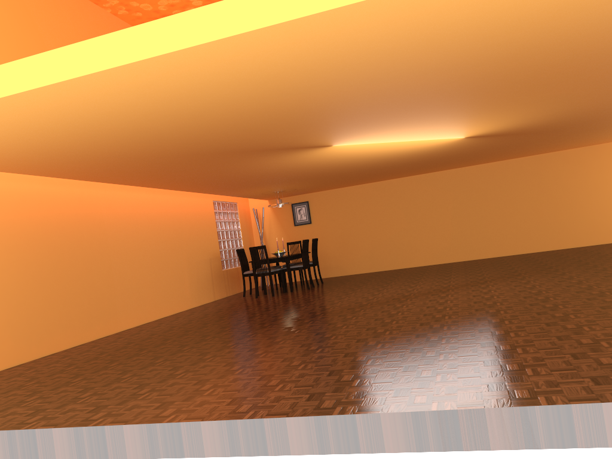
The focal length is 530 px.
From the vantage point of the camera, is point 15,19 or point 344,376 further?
point 15,19

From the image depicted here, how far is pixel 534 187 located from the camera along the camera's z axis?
9426mm

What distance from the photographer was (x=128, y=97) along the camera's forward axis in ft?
9.92

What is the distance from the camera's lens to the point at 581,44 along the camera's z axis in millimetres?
3249

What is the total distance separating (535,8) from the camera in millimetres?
2558

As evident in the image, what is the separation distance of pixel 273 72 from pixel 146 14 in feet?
17.3

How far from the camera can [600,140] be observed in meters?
8.62

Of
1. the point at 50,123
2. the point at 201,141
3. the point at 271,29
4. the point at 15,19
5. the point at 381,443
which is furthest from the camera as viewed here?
the point at 15,19

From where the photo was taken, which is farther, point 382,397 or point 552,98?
point 552,98

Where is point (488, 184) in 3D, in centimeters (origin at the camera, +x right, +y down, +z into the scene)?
(332, -82, 964)

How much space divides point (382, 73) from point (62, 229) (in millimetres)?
4069

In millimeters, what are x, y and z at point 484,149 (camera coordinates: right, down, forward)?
(2573, -1151, 7645)

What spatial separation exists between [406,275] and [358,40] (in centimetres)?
630

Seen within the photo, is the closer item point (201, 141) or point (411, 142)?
point (201, 141)

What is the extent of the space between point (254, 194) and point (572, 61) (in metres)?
6.36

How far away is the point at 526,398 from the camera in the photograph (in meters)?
2.15

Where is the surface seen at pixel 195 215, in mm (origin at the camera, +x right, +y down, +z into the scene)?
(-1802, -230, 8664)

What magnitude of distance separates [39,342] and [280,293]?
3929 mm

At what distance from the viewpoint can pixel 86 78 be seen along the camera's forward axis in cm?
264

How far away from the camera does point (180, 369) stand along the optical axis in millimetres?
3676

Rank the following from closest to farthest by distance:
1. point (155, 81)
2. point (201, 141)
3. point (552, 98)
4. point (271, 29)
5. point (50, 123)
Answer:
point (271, 29) < point (155, 81) < point (50, 123) < point (201, 141) < point (552, 98)

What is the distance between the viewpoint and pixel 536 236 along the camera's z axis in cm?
942

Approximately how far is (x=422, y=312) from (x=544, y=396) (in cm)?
249
